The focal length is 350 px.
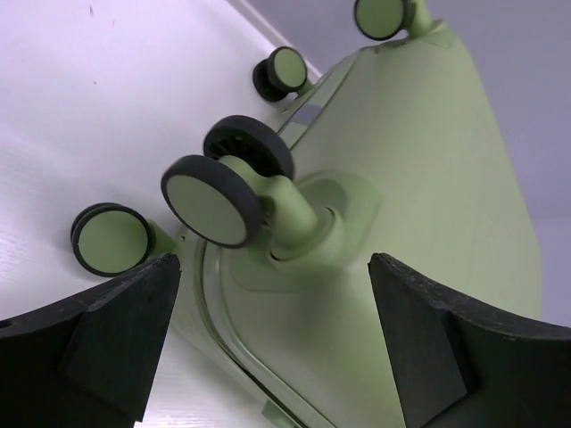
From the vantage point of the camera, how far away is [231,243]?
19.2 cm

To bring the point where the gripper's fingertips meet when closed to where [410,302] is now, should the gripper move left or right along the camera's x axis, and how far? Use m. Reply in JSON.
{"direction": "right", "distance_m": 0.042}

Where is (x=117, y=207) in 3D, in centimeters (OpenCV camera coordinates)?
(-14.2, -0.9, 29.1)

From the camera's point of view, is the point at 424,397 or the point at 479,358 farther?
the point at 424,397

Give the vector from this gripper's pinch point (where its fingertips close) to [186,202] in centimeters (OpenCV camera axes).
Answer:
(-4.8, -2.5, 3.7)

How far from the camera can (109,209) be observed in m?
0.287

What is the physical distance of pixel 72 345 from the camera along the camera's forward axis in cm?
7.6

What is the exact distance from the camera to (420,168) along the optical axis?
24.0 centimetres

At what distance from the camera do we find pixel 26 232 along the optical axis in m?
0.264

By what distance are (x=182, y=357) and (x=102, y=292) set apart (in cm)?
27.2

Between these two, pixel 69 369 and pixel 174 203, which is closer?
pixel 69 369

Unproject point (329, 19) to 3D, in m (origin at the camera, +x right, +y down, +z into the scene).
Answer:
(0.059, -0.275, 0.477)

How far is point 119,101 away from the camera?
330mm

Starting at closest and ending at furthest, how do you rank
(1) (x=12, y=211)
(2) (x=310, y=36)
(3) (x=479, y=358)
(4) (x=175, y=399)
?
(3) (x=479, y=358) → (1) (x=12, y=211) → (4) (x=175, y=399) → (2) (x=310, y=36)

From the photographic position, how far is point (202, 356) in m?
0.351

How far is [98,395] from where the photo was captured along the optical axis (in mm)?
86

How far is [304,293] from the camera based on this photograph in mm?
195

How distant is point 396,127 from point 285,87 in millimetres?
238

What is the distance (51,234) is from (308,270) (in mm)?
218

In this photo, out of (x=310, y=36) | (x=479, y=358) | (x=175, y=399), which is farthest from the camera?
(x=310, y=36)

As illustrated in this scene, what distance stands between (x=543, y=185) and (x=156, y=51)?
824mm

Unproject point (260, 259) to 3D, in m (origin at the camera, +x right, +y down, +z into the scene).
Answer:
(-0.016, 0.024, 0.209)

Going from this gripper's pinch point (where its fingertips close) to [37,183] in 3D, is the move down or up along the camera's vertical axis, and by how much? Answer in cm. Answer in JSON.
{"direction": "up", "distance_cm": 4.4}

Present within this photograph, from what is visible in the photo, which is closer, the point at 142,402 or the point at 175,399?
the point at 142,402

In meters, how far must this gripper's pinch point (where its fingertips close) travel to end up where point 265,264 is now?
0.059

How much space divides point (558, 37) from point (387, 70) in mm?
340

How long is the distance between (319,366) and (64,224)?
231 millimetres
